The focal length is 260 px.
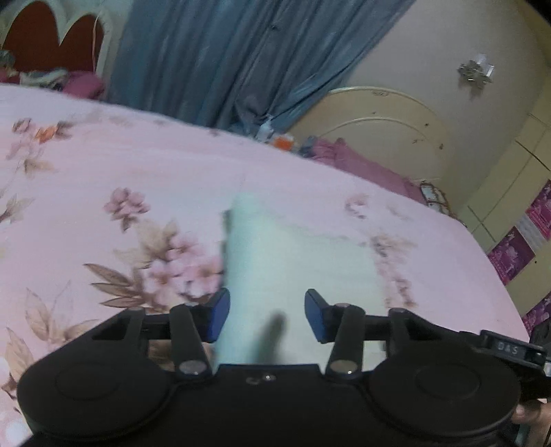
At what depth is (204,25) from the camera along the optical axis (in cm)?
98.3

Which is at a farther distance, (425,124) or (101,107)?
(425,124)

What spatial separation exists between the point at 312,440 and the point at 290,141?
151.5 centimetres

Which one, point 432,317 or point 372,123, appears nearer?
point 432,317

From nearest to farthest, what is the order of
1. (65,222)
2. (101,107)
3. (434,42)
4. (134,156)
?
(65,222) < (134,156) < (101,107) < (434,42)

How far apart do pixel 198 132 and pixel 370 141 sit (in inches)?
58.40

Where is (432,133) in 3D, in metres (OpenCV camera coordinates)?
(1.220, -0.749, 1.539)

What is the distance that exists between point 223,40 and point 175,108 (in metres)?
0.48

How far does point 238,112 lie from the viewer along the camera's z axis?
1.33m

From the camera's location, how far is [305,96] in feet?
4.33

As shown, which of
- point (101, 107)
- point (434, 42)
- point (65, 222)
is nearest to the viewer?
point (65, 222)

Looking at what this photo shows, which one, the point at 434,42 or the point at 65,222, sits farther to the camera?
the point at 434,42

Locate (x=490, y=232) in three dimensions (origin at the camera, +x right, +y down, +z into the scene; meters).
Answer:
(2.121, 0.001, 1.795)

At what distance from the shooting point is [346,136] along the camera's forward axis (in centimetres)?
155.4

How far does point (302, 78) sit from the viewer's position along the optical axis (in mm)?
1280

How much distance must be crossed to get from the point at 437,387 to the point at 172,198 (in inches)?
11.75

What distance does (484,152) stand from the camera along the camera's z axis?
1.65 metres

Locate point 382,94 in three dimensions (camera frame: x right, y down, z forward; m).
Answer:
(0.717, -0.886, 1.349)

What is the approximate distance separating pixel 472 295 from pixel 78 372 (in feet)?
2.19

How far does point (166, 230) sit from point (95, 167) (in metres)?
0.14

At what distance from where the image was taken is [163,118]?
1.345 ft

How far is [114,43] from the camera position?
93.6cm

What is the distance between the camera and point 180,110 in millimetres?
1303
